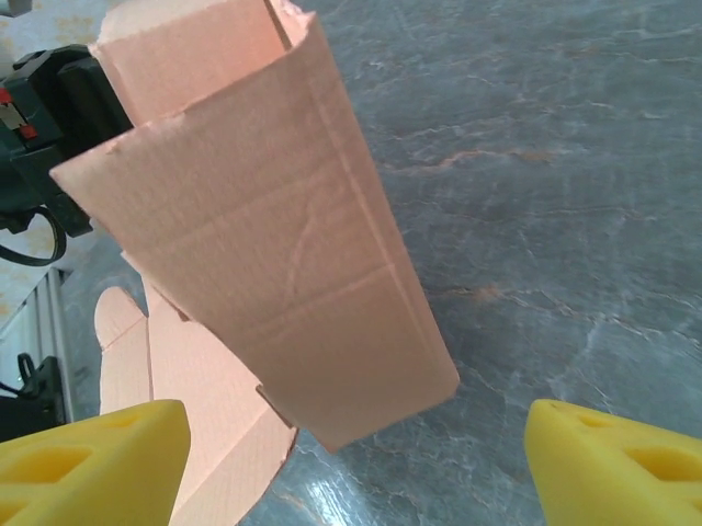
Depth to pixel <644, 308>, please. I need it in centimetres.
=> Approximately 21.1 cm.
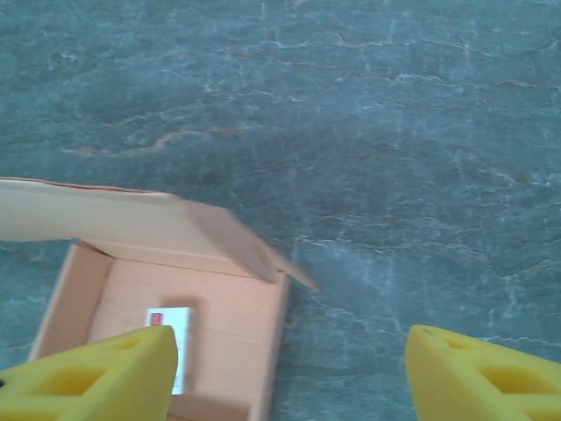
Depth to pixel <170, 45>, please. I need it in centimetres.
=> Approximately 36.8 cm.
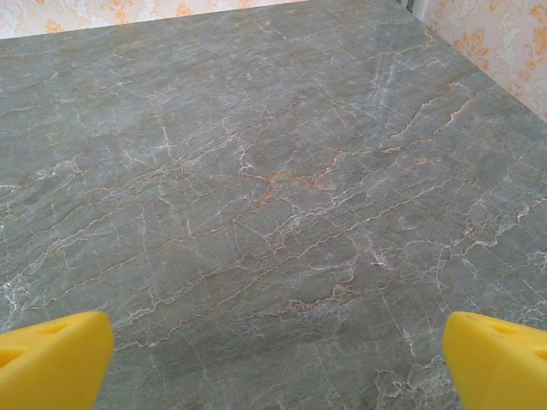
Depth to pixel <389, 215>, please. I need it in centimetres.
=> Approximately 19.3 cm.
